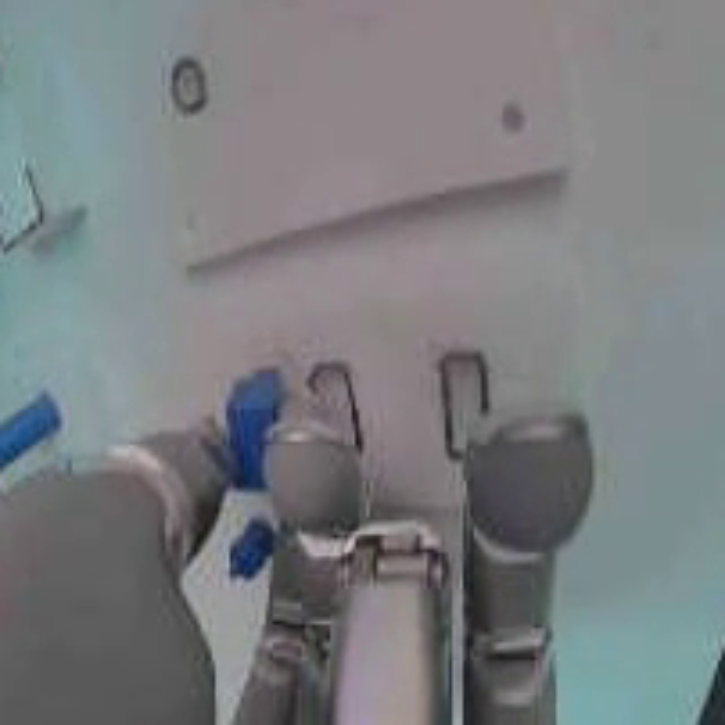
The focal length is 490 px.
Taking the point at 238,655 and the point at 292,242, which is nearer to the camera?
the point at 292,242

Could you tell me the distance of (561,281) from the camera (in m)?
0.114

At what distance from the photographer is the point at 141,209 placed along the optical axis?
151mm

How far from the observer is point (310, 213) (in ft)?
0.413

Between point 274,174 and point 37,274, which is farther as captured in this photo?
point 37,274

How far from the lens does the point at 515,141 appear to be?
104 millimetres

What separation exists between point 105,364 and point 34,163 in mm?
71

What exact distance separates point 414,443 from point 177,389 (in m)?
0.087

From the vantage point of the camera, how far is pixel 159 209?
14.8 centimetres

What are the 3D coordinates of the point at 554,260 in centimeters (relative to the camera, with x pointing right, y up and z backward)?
(4.5, 2.0, -11.4)

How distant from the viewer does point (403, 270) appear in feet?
0.414

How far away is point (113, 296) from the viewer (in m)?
0.168

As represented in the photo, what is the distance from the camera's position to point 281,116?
0.396 feet

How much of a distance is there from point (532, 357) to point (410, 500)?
4.7 centimetres

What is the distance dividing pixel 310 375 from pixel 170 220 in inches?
2.35

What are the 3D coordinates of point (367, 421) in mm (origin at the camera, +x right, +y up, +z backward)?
(2, -13, -138)

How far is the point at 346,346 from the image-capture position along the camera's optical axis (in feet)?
0.445

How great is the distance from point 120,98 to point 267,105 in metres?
0.055

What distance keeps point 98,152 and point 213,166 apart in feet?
0.170

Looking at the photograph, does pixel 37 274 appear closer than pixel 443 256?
No

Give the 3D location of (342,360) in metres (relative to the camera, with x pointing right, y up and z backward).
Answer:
(-0.005, 0.000, -0.137)
